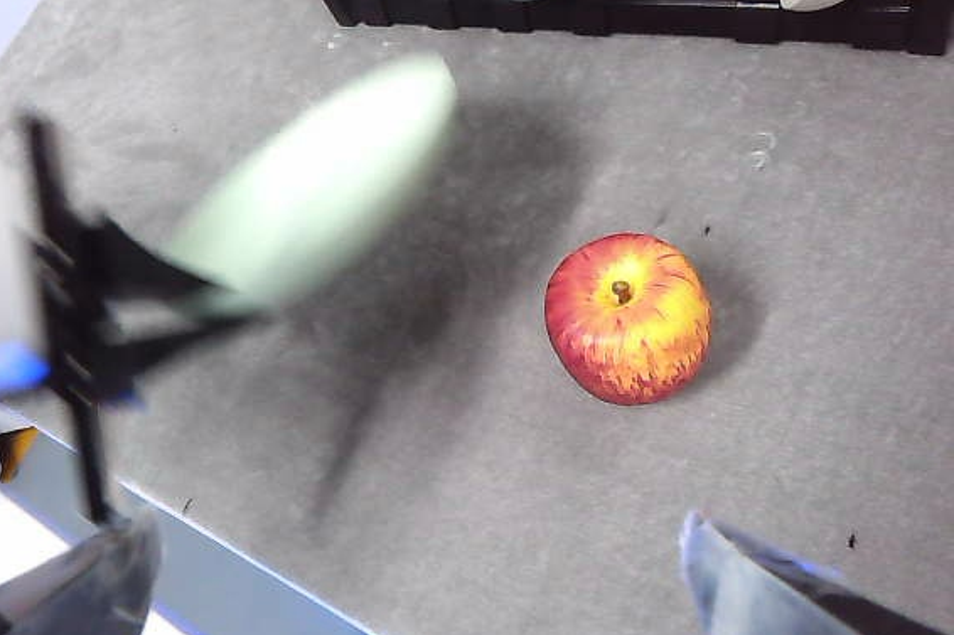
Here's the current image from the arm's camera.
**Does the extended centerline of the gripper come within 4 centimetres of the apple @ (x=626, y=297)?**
no

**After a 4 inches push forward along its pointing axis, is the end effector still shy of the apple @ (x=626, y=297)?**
yes

